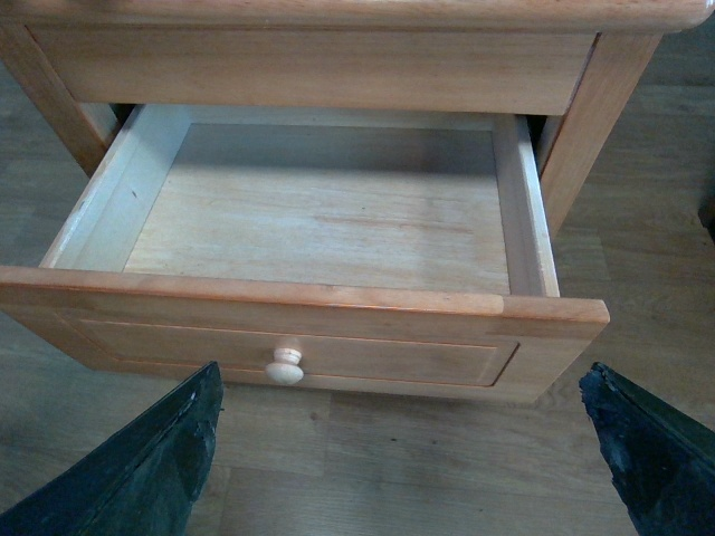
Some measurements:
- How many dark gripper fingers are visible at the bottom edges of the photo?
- Two fingers.
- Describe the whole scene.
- A piece of light brown wooden furniture stands on a wood-look floor with its drawer pulled open, showing an empty, pale interior. The drawer front has a rounded knob, and dark gripper fingers reach in from the lower corners.
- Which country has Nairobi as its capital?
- Kenya.
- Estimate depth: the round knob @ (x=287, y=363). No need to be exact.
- roughly 0.29 m
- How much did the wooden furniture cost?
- The photo can't show what the furniture cost.
